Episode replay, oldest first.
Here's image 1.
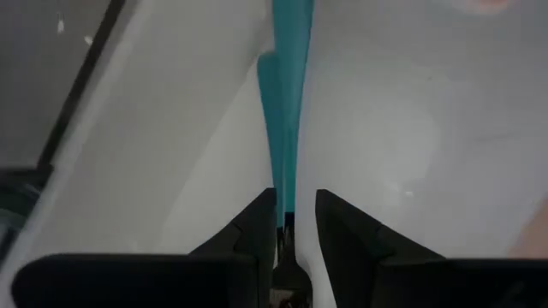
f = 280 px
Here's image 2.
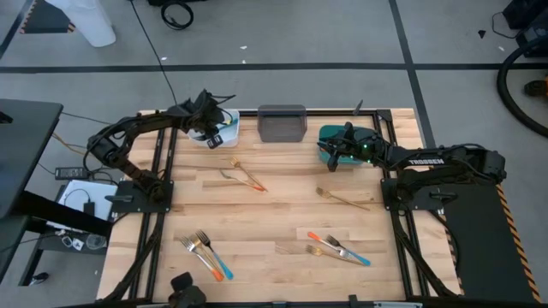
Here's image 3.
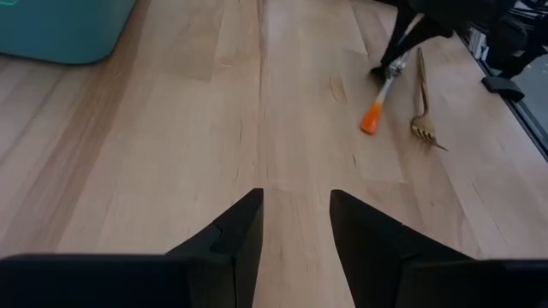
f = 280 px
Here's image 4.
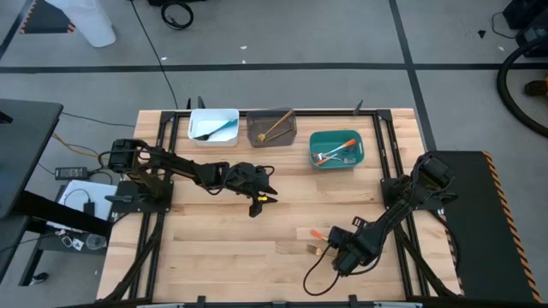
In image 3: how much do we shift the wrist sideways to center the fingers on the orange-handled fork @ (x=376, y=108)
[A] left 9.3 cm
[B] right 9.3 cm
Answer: B
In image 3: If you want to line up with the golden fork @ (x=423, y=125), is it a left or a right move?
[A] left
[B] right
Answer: B
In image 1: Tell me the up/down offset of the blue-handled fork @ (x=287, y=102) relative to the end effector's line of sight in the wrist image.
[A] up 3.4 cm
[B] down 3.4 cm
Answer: A
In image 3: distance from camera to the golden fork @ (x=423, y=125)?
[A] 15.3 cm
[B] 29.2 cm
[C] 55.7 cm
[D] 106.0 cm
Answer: B
